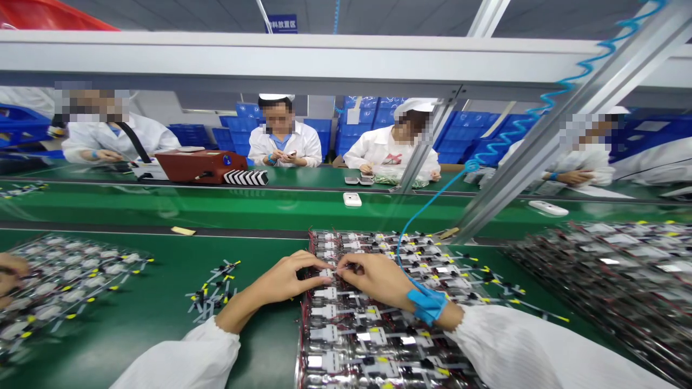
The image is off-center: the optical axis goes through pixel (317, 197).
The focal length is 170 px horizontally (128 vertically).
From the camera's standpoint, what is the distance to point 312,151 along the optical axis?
1171 millimetres

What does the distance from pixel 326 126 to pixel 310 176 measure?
2609 millimetres

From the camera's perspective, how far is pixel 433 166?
94.7cm

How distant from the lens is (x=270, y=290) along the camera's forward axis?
254mm

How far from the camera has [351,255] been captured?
280mm

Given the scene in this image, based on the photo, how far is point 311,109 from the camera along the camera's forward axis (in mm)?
4612

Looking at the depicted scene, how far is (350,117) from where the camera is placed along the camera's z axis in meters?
2.702

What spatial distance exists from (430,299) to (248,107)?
13.823ft

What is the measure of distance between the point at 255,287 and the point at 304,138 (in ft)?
3.602

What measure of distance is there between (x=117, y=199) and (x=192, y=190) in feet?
3.249

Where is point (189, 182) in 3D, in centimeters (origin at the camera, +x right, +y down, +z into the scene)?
(-58.7, -9.2, 78.2)

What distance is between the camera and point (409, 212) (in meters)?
0.835

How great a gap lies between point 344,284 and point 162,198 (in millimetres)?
1158

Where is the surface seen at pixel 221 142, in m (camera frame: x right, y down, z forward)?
(-1.964, -1.483, 3.497)

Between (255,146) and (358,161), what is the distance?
719mm

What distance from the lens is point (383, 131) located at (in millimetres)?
995

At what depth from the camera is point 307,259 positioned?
296mm

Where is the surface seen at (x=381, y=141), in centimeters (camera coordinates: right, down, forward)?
(38.1, -43.5, 101.0)
